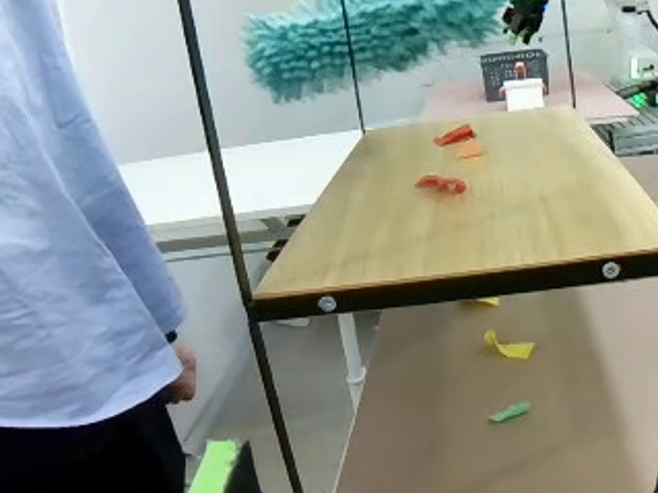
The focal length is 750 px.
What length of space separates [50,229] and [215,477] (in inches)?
18.41

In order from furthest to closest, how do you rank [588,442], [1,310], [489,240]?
[1,310]
[588,442]
[489,240]

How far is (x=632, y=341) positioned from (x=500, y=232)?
0.254m

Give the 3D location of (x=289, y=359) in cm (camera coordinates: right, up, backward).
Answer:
(-13.5, -38.2, -249.9)

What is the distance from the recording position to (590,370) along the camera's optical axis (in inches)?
20.58

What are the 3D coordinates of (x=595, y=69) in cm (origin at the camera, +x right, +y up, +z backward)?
(117.8, 79.1, -311.4)

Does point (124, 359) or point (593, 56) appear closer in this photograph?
point (124, 359)

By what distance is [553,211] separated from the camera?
37.8cm

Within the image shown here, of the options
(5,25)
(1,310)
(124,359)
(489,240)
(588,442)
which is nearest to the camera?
(489,240)

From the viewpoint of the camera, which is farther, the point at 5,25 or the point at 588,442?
the point at 5,25

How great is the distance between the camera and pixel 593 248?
31.9 centimetres

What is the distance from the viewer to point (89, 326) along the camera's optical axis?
575 mm

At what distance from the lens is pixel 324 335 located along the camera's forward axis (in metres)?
2.650

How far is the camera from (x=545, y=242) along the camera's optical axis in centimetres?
33.8

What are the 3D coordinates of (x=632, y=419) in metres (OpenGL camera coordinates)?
(0.197, -0.116, -0.454)

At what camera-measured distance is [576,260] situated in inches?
12.23

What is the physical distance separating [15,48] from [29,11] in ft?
0.153

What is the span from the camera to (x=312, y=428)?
210.2cm

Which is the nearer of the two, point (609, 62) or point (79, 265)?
point (79, 265)

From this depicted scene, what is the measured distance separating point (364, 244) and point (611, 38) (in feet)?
9.985

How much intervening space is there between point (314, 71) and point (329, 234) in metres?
0.390

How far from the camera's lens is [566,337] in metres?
0.577

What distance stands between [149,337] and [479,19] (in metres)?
0.469
